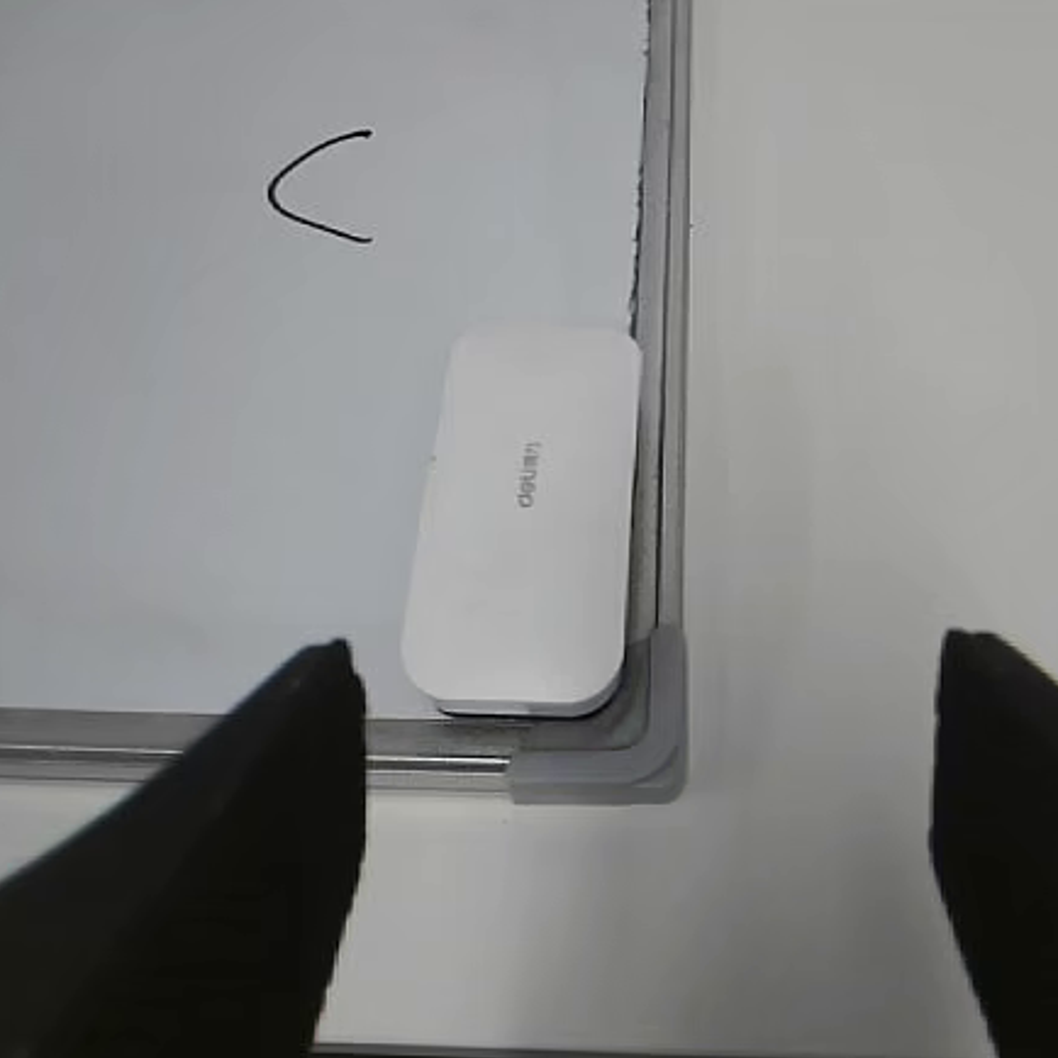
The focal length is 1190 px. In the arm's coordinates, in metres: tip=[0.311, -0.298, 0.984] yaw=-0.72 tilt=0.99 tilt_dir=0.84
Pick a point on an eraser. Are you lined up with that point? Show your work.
Eraser: pixel (525, 520)
Going straight down, the gripper lands at: (624, 1023)
Error right in the picture: about -0.029 m
Error up in the picture: about 0.138 m
Picture right, in the arm's axes = (cos(yaw), sin(yaw)) = (cos(-0.72), sin(-0.72)) = (0.752, -0.659)
Picture up, in the arm's axes = (-sin(yaw), cos(yaw)) = (0.659, 0.752)
Move = error right * picture right + error up * picture up = -0.029 * (0.752, -0.659) + 0.138 * (0.659, 0.752) = (0.069, 0.123) m
Target = tip + move = (0.311, -0.298) + (0.069, 0.123) = (0.380, -0.175) m
Distance to move = sqrt(0.069^2 + 0.123^2) = 0.141 m
Lined up (within 0.02 m)? 0.141 >= 0.02, so no
